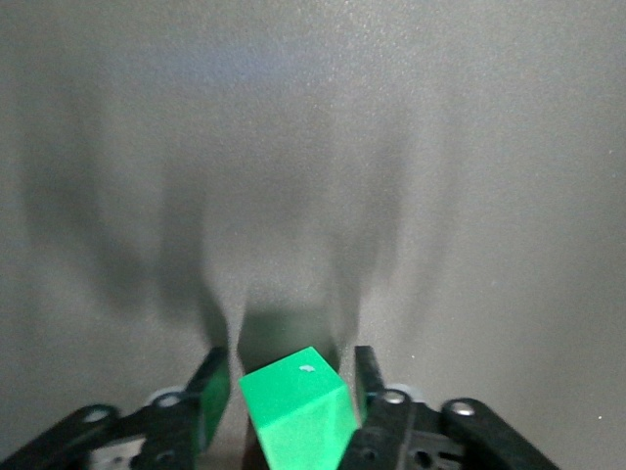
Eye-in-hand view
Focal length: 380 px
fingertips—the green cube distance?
33 mm
